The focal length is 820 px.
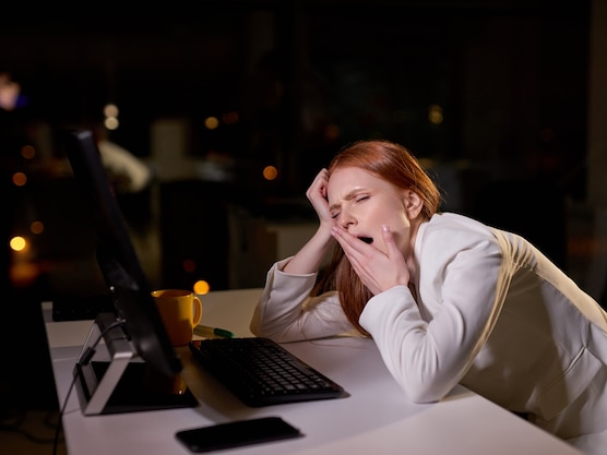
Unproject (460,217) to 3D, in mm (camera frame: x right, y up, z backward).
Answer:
(284, 18, -1486)

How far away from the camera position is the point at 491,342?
152cm

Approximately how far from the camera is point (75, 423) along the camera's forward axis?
3.90ft

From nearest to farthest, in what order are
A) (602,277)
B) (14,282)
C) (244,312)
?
(244,312) → (14,282) → (602,277)

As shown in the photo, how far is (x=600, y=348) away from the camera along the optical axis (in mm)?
1507

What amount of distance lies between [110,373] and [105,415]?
0.26ft

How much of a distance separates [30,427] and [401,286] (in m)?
2.30

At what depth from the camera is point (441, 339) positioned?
1.26 meters

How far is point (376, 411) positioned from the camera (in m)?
1.24

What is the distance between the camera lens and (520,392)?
5.04 feet

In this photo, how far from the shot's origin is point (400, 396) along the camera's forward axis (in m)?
1.31

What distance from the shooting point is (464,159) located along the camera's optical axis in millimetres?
5101

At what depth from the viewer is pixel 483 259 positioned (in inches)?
52.6

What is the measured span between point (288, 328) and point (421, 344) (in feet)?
1.59

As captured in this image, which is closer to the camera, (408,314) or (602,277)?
(408,314)

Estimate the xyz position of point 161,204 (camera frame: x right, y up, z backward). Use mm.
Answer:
(-795, 128, -4569)

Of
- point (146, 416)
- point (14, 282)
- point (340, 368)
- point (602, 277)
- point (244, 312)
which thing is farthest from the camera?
point (602, 277)

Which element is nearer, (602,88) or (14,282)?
(14,282)

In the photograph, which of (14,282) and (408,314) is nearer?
(408,314)

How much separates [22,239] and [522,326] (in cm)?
335

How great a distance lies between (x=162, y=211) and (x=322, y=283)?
2888 millimetres

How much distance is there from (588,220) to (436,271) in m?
3.88

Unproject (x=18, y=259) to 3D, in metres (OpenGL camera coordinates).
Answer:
(-1.48, -0.16, -4.24)
